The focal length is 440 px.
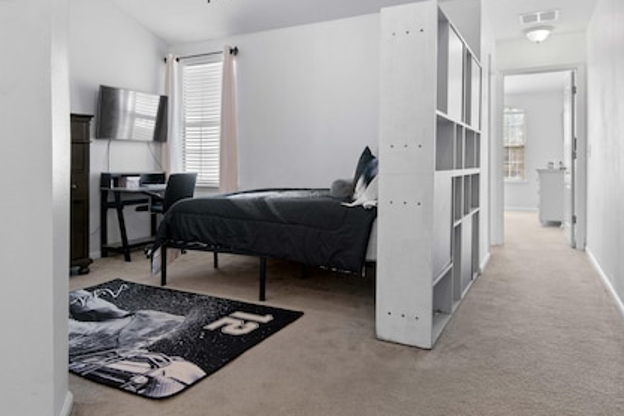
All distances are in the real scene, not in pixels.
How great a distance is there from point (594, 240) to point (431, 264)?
2.87 metres

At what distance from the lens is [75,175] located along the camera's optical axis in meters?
3.85

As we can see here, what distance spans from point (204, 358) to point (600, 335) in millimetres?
2162

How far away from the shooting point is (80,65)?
4.41 m

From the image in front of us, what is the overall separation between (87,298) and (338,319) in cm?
168

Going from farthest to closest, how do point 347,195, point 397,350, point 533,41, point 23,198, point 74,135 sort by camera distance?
point 533,41, point 74,135, point 347,195, point 397,350, point 23,198

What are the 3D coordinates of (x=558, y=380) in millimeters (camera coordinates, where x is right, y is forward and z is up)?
(1088, 1982, -754)

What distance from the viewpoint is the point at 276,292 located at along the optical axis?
332 cm

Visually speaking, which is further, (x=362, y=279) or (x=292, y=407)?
(x=362, y=279)

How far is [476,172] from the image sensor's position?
3568 millimetres

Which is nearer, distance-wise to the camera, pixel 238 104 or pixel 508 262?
pixel 508 262

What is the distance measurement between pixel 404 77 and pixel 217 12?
10.9 feet

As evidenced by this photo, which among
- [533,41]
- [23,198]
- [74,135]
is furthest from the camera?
[533,41]

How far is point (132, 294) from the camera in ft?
10.7

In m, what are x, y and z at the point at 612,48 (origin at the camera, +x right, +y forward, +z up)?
(2.22, 3.11, 1.18)

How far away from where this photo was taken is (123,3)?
15.6ft

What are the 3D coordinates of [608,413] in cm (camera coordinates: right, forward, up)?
(113, 172, -78)

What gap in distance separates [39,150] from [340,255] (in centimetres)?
185

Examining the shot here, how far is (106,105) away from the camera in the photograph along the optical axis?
4.59m

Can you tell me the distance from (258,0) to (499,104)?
3.08m

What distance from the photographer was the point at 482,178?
415 centimetres

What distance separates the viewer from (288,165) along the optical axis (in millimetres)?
5040

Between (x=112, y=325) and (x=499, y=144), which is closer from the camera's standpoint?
(x=112, y=325)
